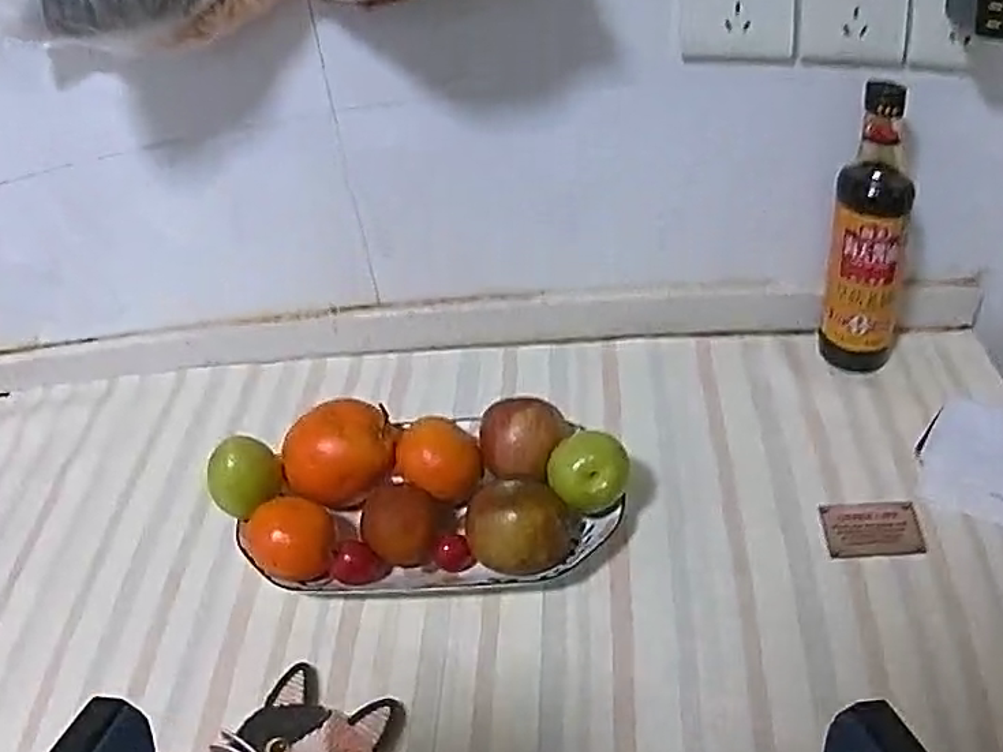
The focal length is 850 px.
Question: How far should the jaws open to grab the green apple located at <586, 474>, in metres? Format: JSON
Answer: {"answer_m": 0.053}

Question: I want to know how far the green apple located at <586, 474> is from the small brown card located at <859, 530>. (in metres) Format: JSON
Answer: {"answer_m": 0.201}

